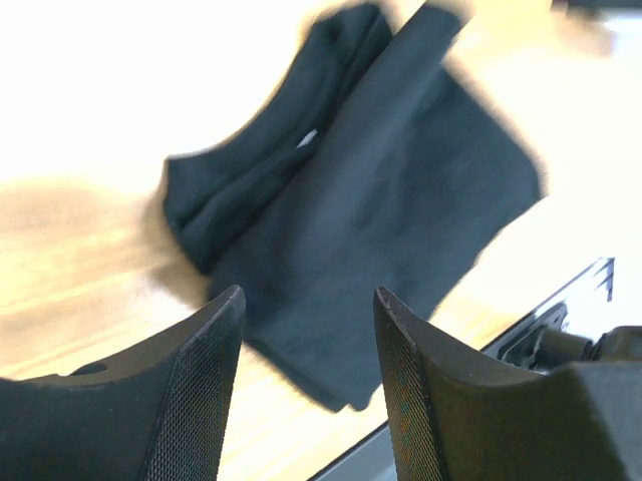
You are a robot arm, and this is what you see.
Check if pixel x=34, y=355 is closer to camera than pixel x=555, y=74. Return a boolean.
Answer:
True
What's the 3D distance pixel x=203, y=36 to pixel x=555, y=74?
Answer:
17.7 in
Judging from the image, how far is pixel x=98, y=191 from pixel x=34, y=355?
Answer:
3.1 in
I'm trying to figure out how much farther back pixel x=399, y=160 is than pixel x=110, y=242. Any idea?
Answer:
3.3 in
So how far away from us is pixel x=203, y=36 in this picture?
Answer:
8.0 in
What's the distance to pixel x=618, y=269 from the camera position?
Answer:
28.9 in
